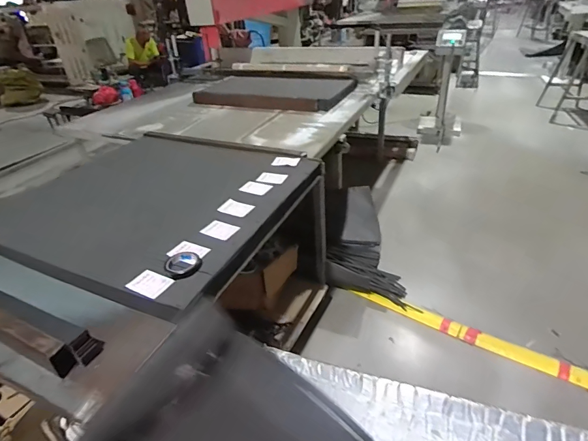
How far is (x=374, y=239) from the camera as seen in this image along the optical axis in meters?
2.33

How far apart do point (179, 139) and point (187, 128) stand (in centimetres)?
42.4

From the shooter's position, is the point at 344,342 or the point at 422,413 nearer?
the point at 422,413

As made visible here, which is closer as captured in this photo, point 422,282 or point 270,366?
point 270,366

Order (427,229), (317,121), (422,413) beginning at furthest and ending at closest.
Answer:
(427,229), (317,121), (422,413)

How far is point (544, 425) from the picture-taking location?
686mm

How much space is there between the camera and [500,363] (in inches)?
68.76

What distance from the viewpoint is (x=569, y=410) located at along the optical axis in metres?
1.57

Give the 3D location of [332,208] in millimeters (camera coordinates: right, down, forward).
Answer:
(253, -79, 2481)

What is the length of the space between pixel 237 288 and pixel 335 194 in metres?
1.08

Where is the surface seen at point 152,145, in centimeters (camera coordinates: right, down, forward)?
(-67.8, -36.1, 180.9)

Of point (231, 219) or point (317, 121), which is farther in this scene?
point (317, 121)

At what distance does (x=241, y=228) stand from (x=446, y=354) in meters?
1.25

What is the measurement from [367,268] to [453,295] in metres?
0.49

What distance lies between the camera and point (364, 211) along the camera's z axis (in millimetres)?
2295

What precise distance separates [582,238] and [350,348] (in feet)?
4.84

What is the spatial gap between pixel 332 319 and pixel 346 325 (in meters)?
0.08

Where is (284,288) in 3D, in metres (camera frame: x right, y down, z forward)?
(-0.049, 0.344, 1.908)

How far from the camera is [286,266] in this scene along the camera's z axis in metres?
1.79

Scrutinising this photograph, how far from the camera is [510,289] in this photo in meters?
2.08

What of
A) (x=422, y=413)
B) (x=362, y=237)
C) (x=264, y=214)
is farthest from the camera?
(x=362, y=237)

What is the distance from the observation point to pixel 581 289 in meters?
1.94

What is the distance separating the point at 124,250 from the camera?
1832mm
